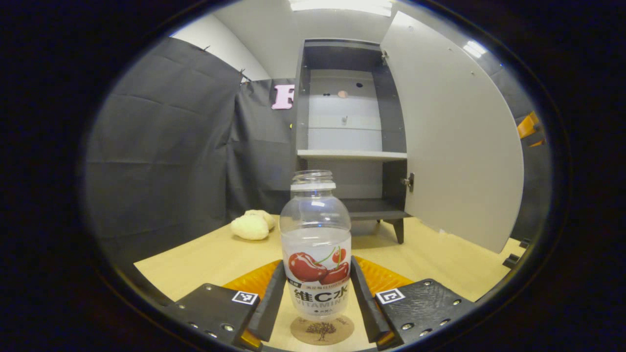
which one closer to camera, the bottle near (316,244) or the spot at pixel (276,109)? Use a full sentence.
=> Comparing the bottle near (316,244) and the spot at pixel (276,109), the smaller distance from the camera belongs to the bottle near (316,244).
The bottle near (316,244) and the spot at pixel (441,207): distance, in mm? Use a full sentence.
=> The 3D distance between the bottle near (316,244) and the spot at pixel (441,207) comes to 341 mm.
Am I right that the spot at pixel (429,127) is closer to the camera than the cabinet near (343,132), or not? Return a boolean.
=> True
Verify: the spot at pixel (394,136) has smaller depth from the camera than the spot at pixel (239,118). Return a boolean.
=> True
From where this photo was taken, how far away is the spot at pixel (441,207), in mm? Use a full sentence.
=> The camera is separated from the spot at pixel (441,207) by 268 mm.
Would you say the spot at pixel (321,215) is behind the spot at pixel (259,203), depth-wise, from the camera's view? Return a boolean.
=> False
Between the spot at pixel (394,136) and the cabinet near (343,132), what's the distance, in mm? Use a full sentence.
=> The spot at pixel (394,136) and the cabinet near (343,132) are 255 mm apart.
